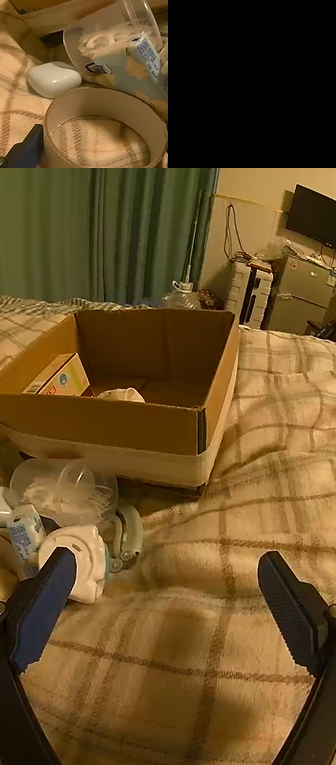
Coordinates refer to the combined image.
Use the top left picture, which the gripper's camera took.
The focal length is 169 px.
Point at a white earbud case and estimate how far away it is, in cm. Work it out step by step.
Pixel: (53, 79)
Opposite edges: (31, 88), (74, 67)
Size in the image = sqrt((74 - 31)**2 + (88 - 67)**2) = 48 px
Real size ~ 4.6 cm
Distance from the camera = focal length * real size / size in the image = 169 * 4.6 / 48 = 16.2 cm
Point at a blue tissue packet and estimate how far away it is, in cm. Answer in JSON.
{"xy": [138, 74], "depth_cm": 11.2}
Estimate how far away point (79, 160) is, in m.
0.103
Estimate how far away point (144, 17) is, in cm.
14.5
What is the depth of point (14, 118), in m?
0.110
